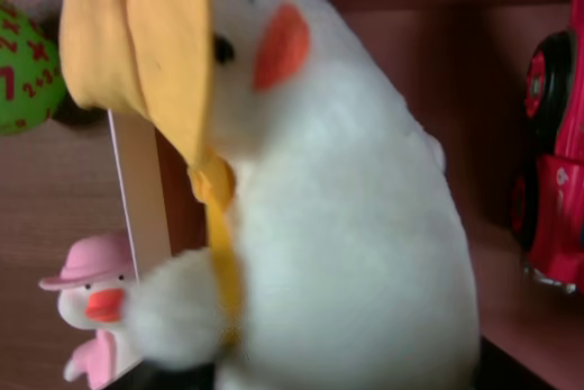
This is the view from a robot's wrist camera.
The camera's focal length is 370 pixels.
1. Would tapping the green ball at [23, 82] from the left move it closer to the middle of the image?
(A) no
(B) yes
B
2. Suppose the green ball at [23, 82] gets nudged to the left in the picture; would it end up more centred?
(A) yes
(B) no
B
